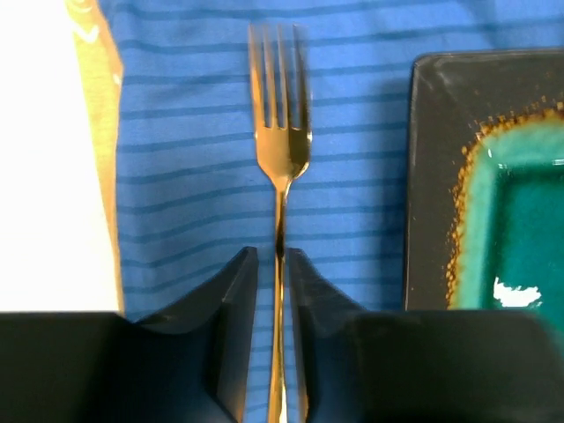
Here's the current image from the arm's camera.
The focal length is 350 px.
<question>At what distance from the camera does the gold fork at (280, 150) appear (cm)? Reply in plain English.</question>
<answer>Seen from the camera, the gold fork at (280, 150) lies at a depth of 14.6 cm.</answer>
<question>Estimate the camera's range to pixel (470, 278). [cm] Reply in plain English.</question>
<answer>Relative to the camera, pixel (470, 278) sits at a depth of 14.4 cm.</answer>
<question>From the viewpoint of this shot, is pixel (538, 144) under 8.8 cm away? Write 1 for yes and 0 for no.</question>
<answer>0</answer>
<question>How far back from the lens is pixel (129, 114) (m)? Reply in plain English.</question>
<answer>The distance from the camera to pixel (129, 114) is 0.129 m.</answer>
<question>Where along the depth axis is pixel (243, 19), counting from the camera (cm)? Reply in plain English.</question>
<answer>From where the picture was taken, pixel (243, 19) is about 13.1 cm away.</answer>
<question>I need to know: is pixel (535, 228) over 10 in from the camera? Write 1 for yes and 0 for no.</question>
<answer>0</answer>
